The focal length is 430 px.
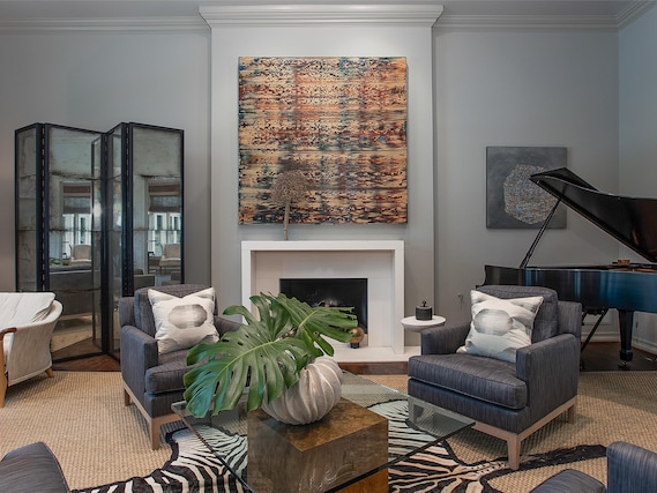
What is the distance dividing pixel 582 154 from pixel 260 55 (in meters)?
3.70

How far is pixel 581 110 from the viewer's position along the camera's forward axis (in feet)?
15.7

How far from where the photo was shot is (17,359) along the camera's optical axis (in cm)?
310

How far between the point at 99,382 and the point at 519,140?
4.76m

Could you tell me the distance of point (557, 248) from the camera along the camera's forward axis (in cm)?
480

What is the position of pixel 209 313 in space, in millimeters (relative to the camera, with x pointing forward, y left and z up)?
(2900, 811, -456)

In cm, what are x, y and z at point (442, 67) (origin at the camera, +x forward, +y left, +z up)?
(468, -125, 195)

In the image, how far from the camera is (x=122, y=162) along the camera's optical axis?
3.98 m

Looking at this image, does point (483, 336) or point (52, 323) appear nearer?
point (483, 336)

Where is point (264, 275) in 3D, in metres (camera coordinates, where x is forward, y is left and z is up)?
(4.47, 0.67, -0.30)

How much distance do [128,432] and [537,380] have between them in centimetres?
237

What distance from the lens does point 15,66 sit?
15.1ft

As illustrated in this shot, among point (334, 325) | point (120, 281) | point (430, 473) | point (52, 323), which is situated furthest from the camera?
point (120, 281)

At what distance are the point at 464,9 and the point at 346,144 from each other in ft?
6.23

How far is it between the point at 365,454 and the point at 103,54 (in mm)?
4954

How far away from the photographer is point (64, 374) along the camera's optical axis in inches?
144

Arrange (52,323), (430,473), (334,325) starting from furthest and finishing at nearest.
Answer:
(52,323)
(430,473)
(334,325)

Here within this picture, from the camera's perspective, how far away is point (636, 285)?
2844 mm

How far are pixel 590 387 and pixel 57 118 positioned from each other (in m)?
5.74

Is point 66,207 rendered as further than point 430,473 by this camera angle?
Yes

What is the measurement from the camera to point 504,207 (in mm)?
4713

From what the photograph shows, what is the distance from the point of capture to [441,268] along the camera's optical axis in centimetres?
472

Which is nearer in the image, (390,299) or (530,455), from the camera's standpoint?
(530,455)
